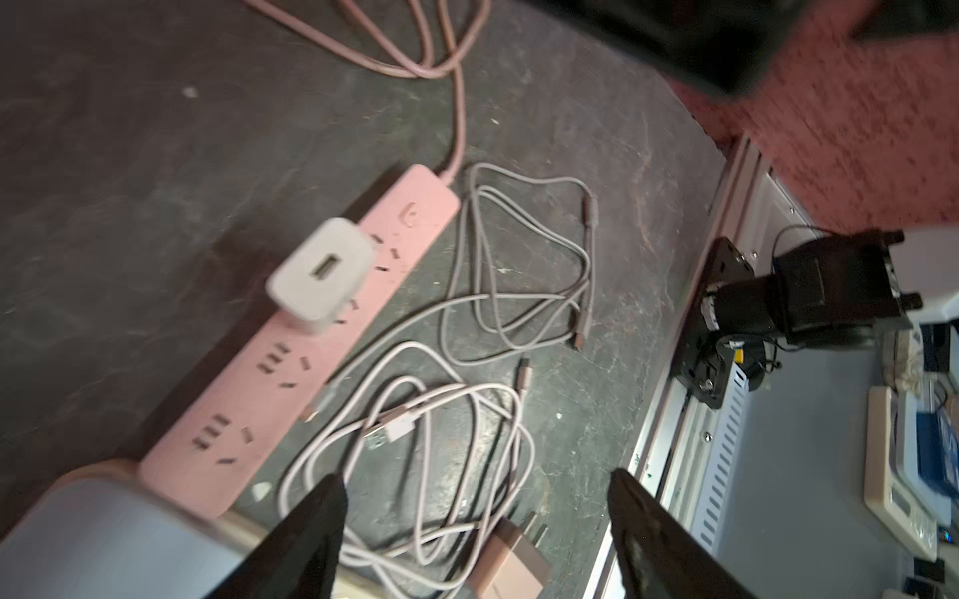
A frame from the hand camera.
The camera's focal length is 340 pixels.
Prompt: how far till the fingertips are even with the adapter seen at (317, 277)
Answer in a sentence.
Response: Only counting the approach direction, the adapter seen at (317, 277) is forward of the fingertip plane by 75 millimeters.

Prompt: How far across, left or right, is the pink power strip seen at (198, 468) from the jaws? Answer in a sentence.
Response: For the fingers to line up with the pink power strip seen at (198, 468), the hand should shift 137 millimeters to the left.

Prompt: need to line the fingers up with the adapter seen at (317, 277), which way, left or right? Answer in a sentence.
Response: The adapter seen at (317, 277) is positioned to the gripper's left.

Prompt: How much reach is still needed along the approach axis to get level with the pink power strip seen at (198, 468)? Answer in a sentence.
Response: The gripper's remaining advance to be level with the pink power strip seen at (198, 468) is 50 millimeters.

